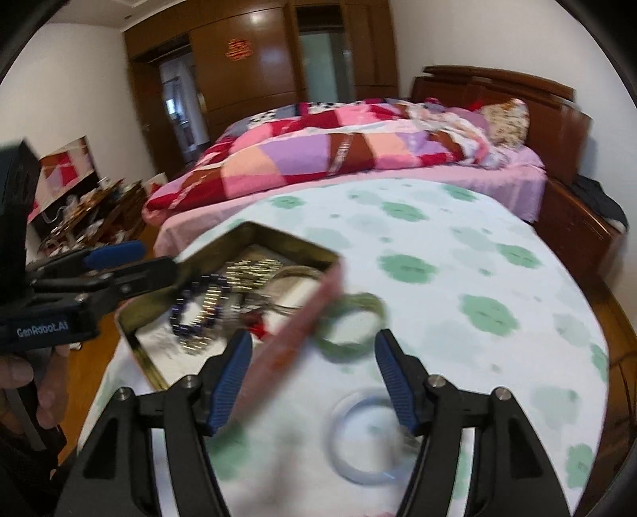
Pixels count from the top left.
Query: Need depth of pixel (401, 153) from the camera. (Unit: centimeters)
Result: Approximately 84.6 centimeters.
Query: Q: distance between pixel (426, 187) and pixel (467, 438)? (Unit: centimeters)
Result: About 38.6 centimeters.
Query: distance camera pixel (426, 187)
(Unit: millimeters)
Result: Roughly 380 millimeters.
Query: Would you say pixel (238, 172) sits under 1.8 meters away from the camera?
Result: Yes
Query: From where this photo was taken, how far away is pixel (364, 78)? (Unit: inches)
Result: Pixel (364, 78) sits about 94.1 inches away.
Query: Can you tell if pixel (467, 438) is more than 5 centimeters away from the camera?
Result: Yes
